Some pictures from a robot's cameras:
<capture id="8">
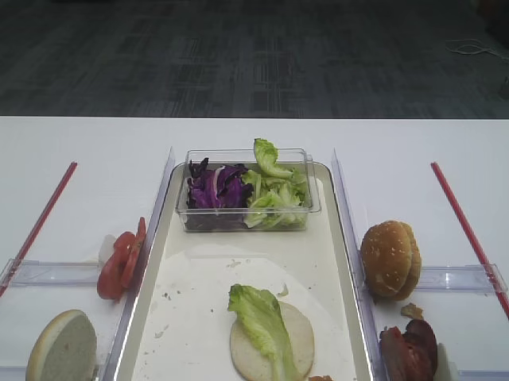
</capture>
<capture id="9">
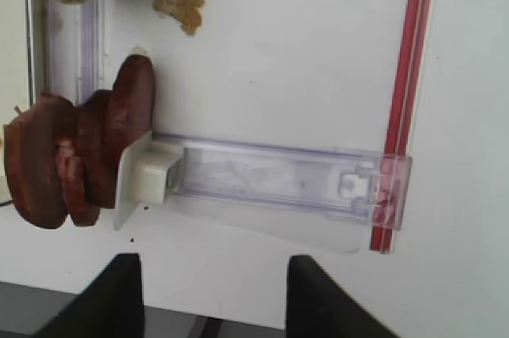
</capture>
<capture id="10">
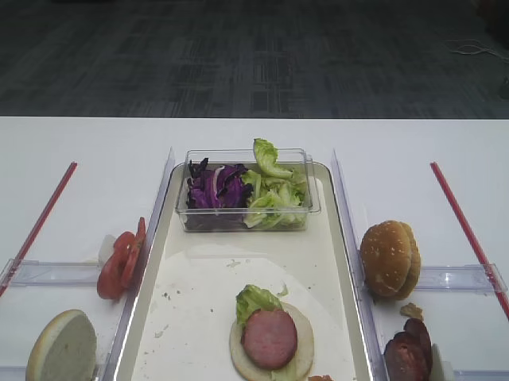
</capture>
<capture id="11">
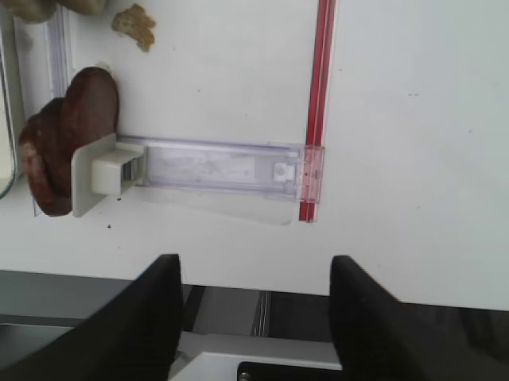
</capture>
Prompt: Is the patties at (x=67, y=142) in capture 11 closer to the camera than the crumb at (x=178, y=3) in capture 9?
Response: yes

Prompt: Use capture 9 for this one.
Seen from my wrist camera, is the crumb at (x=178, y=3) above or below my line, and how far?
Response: up by 6.0cm

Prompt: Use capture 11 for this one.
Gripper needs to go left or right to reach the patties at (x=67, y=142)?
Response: left

